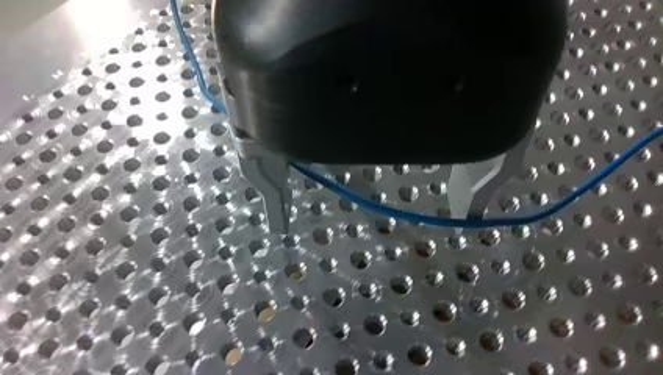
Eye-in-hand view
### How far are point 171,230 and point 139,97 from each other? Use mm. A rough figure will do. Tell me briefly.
As the crow flies, point 171,230 to point 139,97 is 88 mm.

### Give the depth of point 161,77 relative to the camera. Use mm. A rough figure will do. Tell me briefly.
Point 161,77 sits 265 mm from the camera.

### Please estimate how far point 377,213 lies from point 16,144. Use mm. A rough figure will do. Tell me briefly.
The estimated distance from point 16,144 to point 377,213 is 188 mm.

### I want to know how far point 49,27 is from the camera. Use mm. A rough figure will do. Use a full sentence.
As far as I can tell, point 49,27 is 290 mm from the camera.

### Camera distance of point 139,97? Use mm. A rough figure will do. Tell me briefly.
The scene depth at point 139,97 is 258 mm.

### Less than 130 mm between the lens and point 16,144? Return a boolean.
False

